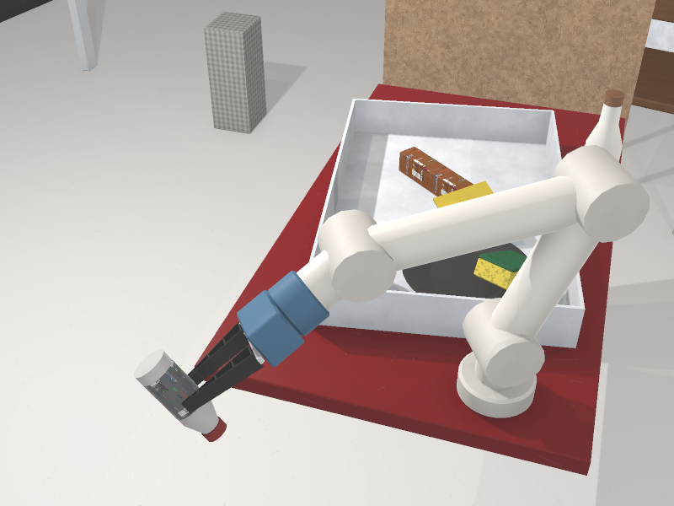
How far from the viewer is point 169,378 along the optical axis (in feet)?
3.167

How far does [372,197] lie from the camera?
1498 mm

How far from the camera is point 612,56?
1760 mm

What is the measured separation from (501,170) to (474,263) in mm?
308

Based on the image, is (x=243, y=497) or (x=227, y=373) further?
(x=243, y=497)

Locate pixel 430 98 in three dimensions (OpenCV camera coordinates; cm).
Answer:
(20.8, -34.5, 182.3)

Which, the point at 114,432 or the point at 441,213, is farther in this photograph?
the point at 114,432

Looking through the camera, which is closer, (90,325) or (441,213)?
(441,213)

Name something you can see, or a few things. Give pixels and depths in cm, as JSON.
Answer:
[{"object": "bottle", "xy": [176, 392], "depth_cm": 97.0}, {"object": "sponge", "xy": [500, 266], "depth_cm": 120.6}]

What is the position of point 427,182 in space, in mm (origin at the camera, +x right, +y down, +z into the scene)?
(167, -130, 1508)

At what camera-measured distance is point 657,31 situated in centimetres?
391.8

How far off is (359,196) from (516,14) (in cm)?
60.3

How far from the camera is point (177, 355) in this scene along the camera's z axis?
7.616 feet

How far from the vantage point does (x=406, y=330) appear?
1.211m

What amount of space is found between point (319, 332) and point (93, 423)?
1.139 meters

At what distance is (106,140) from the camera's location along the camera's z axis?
3.305m

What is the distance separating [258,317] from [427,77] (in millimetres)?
1111

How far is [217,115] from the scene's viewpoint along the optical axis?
3336 mm
